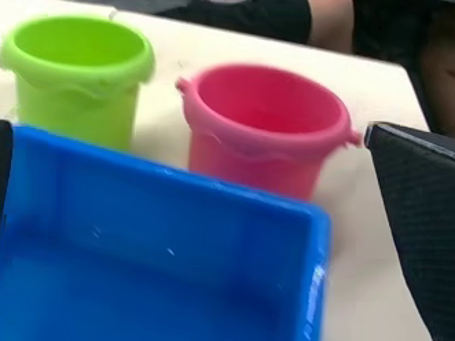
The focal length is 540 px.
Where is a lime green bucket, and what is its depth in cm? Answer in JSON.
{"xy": [80, 69], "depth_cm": 38.2}
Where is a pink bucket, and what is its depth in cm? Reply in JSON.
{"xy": [297, 117], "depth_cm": 42.4}
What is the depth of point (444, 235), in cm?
7.6
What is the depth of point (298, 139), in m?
0.334
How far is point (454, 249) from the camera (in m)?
0.074
